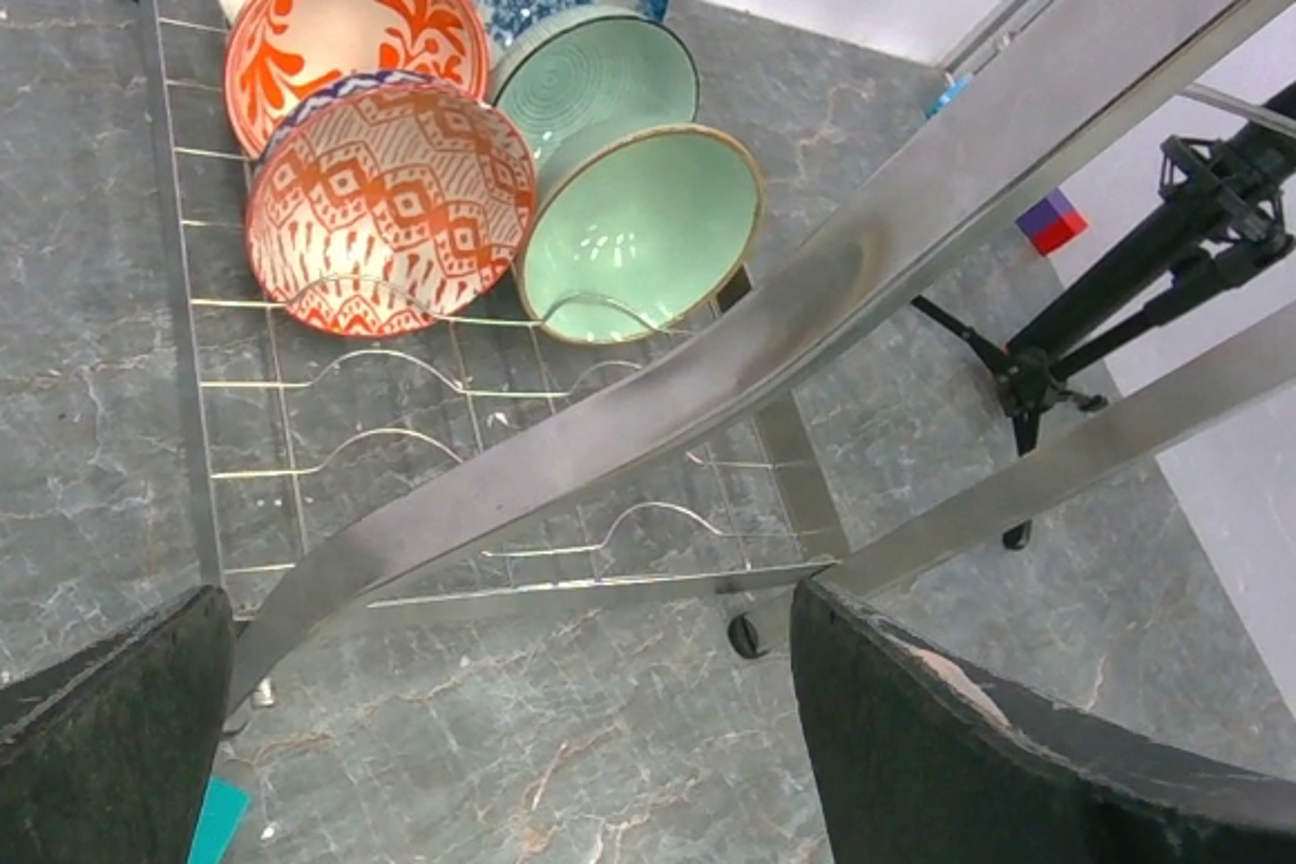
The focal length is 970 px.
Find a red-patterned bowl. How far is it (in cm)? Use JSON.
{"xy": [396, 186], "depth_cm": 41.0}
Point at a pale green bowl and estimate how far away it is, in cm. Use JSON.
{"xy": [646, 224], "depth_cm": 45.3}
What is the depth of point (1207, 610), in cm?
69.5
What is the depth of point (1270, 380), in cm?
28.0
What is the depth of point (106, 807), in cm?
10.2
